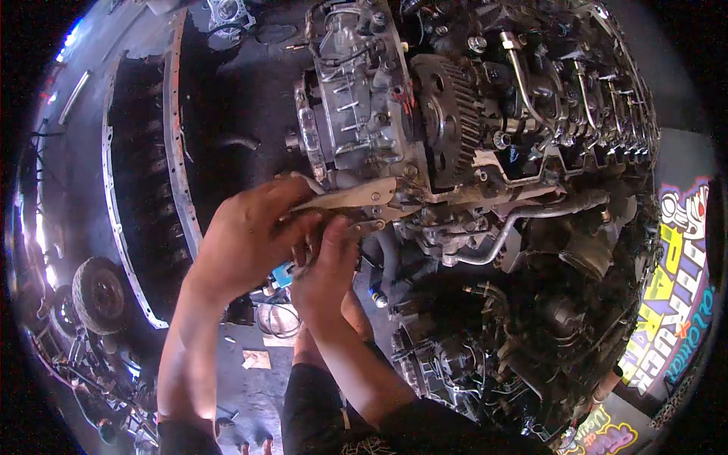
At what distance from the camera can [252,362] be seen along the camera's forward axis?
106.7cm

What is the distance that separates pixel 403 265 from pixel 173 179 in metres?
1.103

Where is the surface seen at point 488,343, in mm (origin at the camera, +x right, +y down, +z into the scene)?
(426, 391, 680)

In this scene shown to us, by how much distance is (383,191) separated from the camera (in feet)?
0.771

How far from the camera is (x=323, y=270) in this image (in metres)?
0.230

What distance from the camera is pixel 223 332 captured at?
1.058m

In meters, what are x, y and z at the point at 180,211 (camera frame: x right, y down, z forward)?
(-0.456, -0.053, 0.429)

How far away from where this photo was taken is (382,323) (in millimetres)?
1242

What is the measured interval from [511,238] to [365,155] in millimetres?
474

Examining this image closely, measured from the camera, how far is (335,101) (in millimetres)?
475

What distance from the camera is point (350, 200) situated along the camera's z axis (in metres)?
0.229

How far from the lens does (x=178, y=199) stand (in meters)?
0.426

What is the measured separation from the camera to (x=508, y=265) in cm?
63.5

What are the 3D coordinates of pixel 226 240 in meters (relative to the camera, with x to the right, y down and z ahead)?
(-0.117, 0.006, 0.168)
